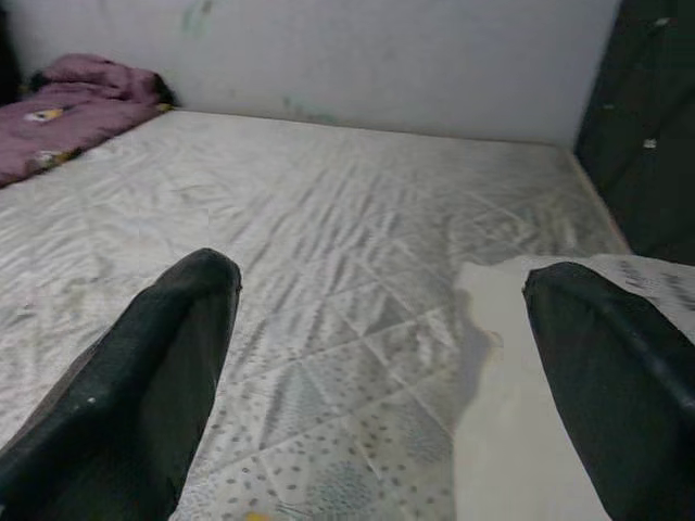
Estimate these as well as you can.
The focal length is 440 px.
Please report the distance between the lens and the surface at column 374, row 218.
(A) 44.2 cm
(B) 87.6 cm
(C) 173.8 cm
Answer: (B) 87.6 cm
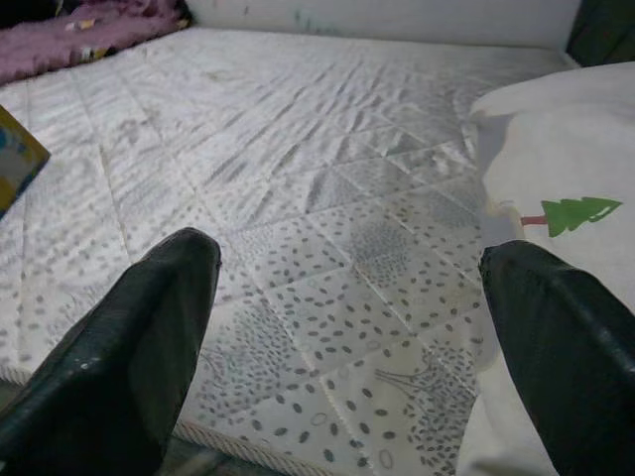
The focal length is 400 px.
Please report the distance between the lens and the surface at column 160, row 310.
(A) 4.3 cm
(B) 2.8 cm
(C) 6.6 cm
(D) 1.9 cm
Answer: (C) 6.6 cm
